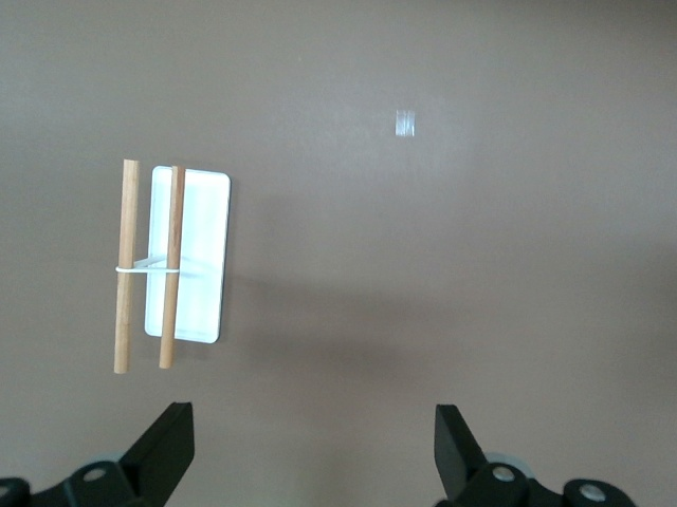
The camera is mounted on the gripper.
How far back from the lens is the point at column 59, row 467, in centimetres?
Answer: 63 centimetres
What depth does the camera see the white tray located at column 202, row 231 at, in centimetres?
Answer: 57 centimetres
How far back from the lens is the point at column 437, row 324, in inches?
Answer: 23 inches
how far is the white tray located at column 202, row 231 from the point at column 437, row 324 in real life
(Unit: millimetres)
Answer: 353 millimetres
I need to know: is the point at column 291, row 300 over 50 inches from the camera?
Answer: no
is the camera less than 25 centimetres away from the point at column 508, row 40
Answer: no
